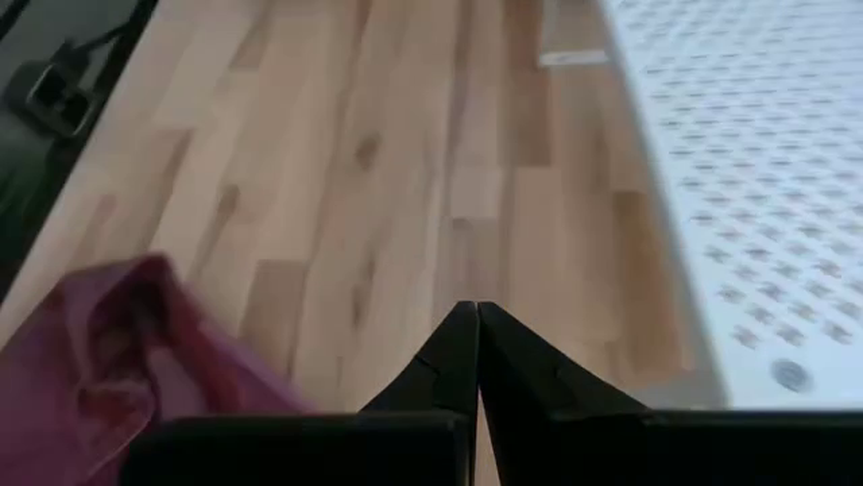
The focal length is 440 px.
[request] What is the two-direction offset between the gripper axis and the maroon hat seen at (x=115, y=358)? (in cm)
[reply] 22.1 centimeters left, then 11.3 centimeters down
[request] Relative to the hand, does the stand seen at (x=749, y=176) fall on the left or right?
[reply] right
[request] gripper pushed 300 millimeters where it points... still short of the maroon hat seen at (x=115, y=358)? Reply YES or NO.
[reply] NO
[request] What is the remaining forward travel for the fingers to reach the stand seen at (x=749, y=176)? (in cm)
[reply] 8.8 centimeters
